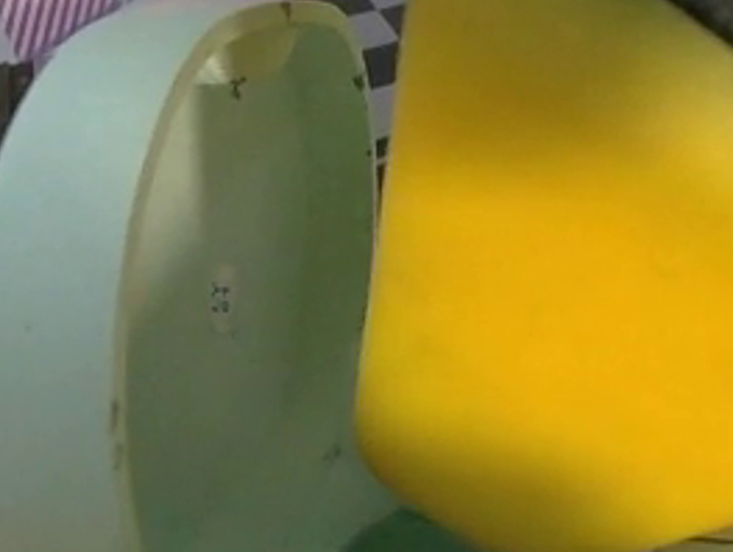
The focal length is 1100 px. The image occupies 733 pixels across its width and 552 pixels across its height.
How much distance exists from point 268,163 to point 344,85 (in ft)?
0.04

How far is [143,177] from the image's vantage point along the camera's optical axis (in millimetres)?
55

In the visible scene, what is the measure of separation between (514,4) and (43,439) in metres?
0.03

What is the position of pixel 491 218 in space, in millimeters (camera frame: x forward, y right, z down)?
(44, 5, -2)

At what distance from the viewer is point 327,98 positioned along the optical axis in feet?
0.30

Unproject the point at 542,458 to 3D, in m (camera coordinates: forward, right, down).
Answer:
(0.055, 0.009, 0.009)

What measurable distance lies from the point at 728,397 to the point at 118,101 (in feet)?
0.11

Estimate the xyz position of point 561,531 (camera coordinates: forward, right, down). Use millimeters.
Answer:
(59, 11, 14)

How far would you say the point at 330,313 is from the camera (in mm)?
99

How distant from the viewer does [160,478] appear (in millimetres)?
71

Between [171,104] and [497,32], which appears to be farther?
[171,104]

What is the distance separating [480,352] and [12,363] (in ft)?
0.07

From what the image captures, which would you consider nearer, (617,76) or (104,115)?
(617,76)

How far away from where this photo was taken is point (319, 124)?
0.304 ft

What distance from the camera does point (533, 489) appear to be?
0.06m

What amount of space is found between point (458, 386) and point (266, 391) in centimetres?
3.8

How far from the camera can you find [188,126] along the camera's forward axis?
2.88 inches

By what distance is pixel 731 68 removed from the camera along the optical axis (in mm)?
36

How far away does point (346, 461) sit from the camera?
8.0 centimetres
